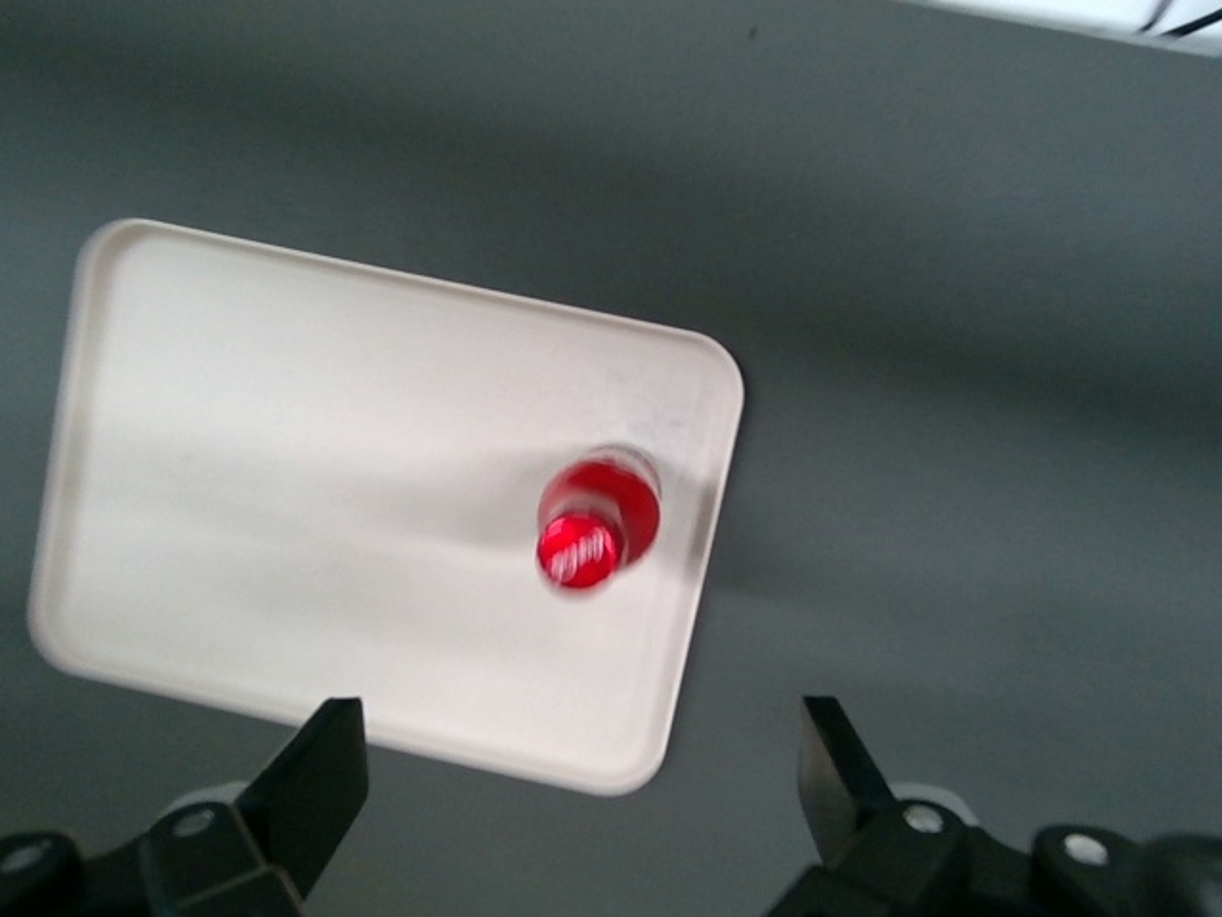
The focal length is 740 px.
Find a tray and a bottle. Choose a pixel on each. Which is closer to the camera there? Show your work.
Tray: at (247, 495), depth ≈ 42.3 cm
Bottle: at (594, 526), depth ≈ 27.4 cm
Comparison: 27.4 < 42.3
Answer: bottle
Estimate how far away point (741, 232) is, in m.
0.400
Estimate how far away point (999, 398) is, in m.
0.402
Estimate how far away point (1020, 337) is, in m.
0.399
